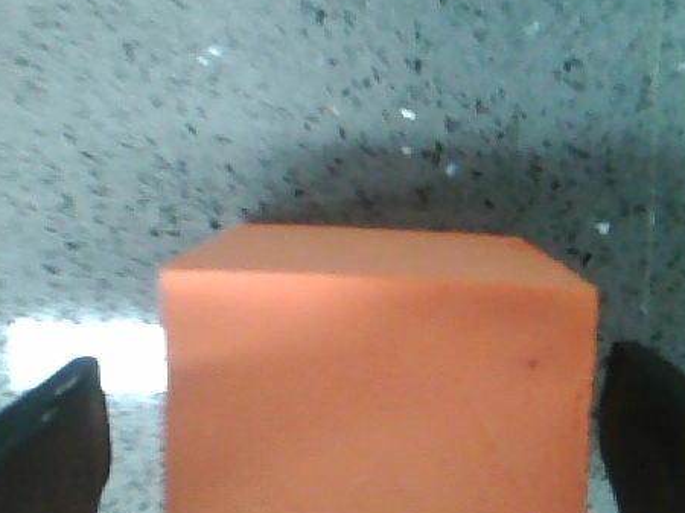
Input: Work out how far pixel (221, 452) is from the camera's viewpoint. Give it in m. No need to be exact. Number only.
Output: 0.11
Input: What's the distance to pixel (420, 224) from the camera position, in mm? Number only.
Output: 163
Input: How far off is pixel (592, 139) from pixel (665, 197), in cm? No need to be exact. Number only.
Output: 2
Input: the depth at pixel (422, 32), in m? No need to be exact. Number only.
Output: 0.16
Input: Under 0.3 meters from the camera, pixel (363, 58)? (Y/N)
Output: Y
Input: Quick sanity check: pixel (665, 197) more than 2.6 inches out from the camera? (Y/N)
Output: Y
